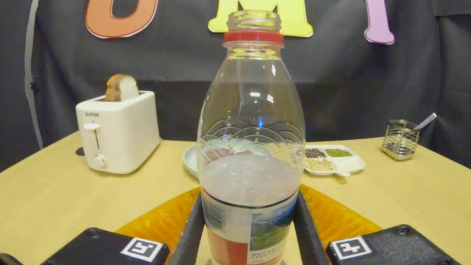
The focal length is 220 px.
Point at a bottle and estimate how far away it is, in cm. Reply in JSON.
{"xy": [251, 120], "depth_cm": 9.9}
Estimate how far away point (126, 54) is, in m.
0.679
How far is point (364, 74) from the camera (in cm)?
74.1
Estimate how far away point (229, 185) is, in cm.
10.0
